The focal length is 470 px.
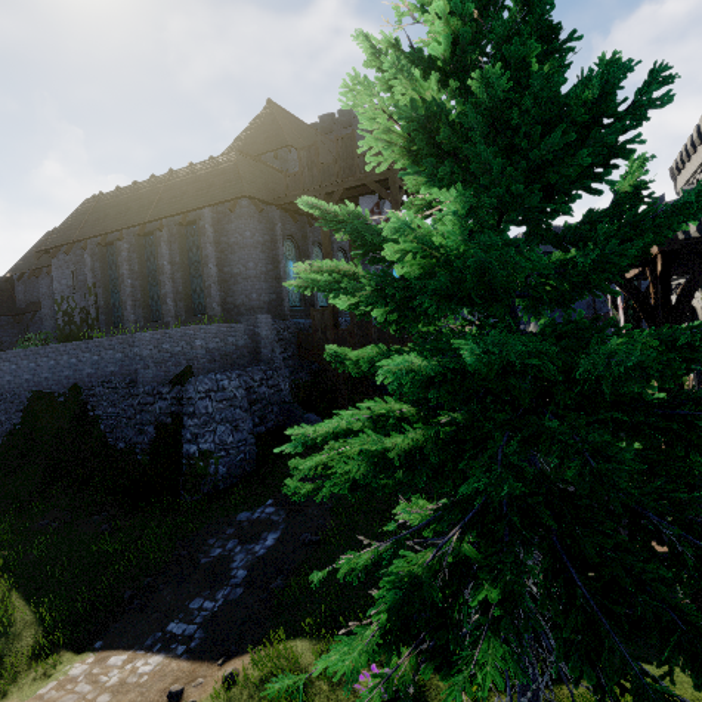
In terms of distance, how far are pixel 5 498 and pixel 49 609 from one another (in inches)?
388

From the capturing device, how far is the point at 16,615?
13.1m

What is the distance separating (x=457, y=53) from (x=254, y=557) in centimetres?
1236

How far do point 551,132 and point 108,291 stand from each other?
28.0 metres

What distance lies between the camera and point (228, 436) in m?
17.4

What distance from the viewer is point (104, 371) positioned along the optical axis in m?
20.9

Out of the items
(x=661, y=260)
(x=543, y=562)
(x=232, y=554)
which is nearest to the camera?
(x=543, y=562)

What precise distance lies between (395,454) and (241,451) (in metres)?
14.9

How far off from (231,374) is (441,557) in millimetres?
15585

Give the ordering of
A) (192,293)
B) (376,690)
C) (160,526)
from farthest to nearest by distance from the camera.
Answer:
(192,293), (160,526), (376,690)

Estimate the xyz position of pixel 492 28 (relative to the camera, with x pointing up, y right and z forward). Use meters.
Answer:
(2.61, 1.15, 3.61)

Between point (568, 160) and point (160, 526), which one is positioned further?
point (160, 526)

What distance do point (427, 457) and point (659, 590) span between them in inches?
75.2

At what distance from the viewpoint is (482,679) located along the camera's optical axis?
2926 mm

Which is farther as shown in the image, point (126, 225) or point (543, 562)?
point (126, 225)

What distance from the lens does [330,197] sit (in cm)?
2411

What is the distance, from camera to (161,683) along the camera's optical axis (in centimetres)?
994

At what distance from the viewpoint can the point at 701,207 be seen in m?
3.59

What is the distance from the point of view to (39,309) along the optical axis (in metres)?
34.4

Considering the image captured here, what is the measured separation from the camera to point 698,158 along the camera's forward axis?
4647 cm

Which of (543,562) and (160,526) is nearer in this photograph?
(543,562)

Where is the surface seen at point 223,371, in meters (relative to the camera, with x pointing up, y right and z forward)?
(-0.75, -5.01, 19.04)

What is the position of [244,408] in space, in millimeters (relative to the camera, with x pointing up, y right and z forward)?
(-2113, -4007, 18297)
